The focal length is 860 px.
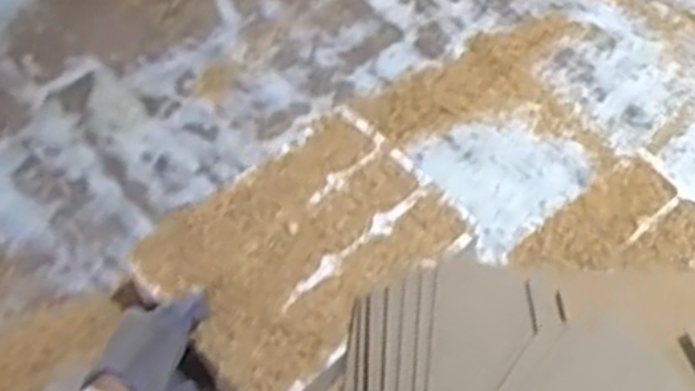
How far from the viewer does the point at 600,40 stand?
3.093 ft

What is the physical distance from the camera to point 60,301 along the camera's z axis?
2.522 ft

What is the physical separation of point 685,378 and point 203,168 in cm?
48.8

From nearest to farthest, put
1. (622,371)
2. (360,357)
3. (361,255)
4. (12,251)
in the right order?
1. (622,371)
2. (360,357)
3. (361,255)
4. (12,251)

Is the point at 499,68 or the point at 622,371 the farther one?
the point at 499,68

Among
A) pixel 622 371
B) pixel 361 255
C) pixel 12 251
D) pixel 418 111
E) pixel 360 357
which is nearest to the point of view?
pixel 622 371

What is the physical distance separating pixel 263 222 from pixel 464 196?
212mm

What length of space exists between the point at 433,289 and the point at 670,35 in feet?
1.63

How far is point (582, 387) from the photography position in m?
0.58

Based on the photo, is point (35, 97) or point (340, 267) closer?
point (340, 267)

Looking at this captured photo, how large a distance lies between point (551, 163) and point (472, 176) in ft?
0.27

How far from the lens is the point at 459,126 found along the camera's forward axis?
875mm

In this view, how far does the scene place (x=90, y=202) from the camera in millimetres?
831

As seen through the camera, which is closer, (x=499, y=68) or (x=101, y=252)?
(x=101, y=252)

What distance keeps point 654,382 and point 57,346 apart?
1.565ft

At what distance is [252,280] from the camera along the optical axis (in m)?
0.71

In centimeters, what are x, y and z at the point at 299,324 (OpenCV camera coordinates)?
(-3.6, 10.0, 68.9)

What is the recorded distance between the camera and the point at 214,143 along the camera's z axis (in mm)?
868

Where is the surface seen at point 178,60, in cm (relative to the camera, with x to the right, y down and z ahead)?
(-17.6, -14.4, 92.4)

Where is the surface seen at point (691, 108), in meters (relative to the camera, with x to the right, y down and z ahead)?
(0.374, -0.095, 0.896)

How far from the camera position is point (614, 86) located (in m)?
0.91

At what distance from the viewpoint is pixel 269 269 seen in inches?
28.06

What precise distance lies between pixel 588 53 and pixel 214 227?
0.47 meters
